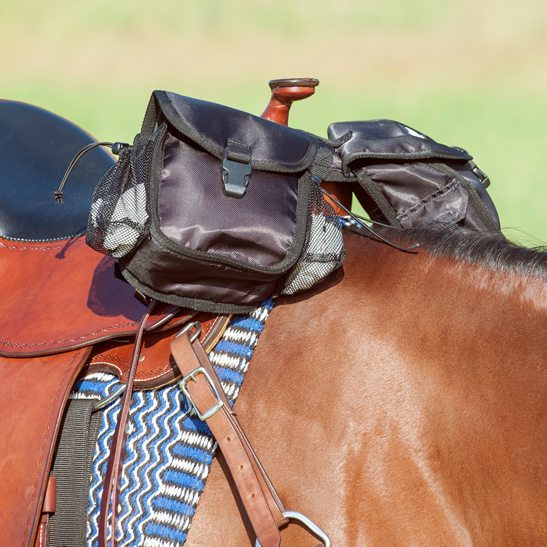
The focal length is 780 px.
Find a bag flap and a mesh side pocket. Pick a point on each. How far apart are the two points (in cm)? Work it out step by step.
Bag flap: at (236, 129), depth ≈ 85.9 cm
Mesh side pocket: at (121, 203), depth ≈ 83.6 cm
Gap across the image ≈ 14.9 cm
Depth gap = 85.9 - 83.6 = 2.3 cm
Total distance = √(gap across the image² + depth gap²) = √(14.9² + 2.3²) = 15.1 cm
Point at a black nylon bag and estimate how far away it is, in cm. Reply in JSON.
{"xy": [213, 206], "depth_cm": 82.2}
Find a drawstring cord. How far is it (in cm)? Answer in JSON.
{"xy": [368, 228], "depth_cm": 95.1}
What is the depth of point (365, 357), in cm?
87.5
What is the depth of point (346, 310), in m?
0.906
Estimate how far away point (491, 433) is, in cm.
83.0
